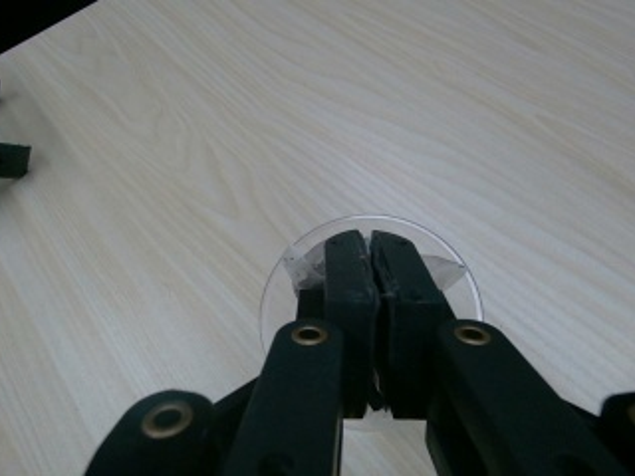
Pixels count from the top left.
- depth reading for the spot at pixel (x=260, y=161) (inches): 11.5
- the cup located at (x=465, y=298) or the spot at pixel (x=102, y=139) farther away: spot at pixel (x=102, y=139)
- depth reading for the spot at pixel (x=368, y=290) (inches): 3.3
